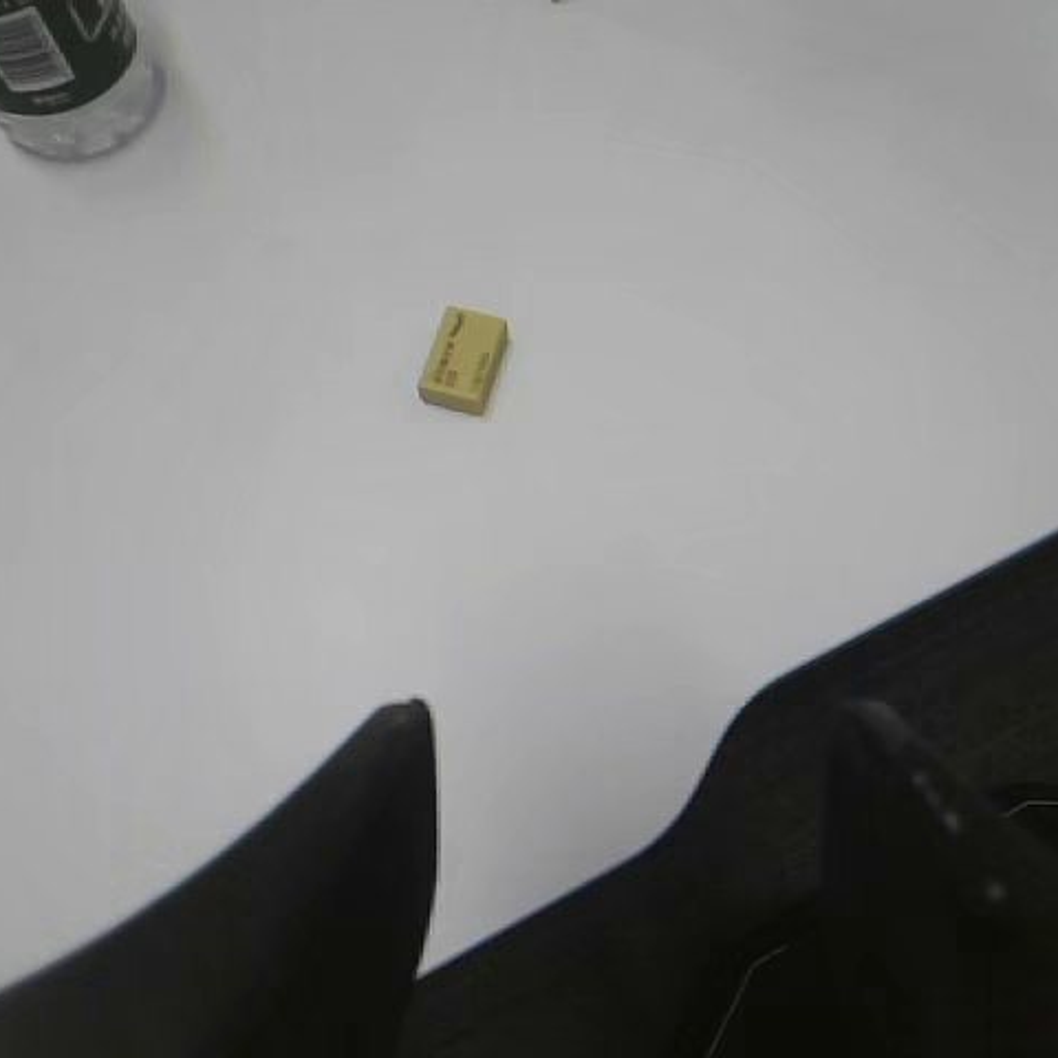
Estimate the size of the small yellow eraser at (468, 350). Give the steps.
Actual size ≈ 3.3 cm
Edges: (449, 406), (481, 314)
Size in the image = √((481 − 449)² + (406 − 314)²) = 97 px
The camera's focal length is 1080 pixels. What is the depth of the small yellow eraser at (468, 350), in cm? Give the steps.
Distance = focal length × actual size ÷ size in the image = 1080 × 3.3 ÷ 97 = 36.7 cm
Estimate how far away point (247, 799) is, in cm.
30.7
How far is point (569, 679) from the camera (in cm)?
32.2
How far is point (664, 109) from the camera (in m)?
0.409
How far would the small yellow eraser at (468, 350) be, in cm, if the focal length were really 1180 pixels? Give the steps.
Distance = focal length × actual size ÷ size in the image = 1180 × 3.3 ÷ 97 = 40.1 cm
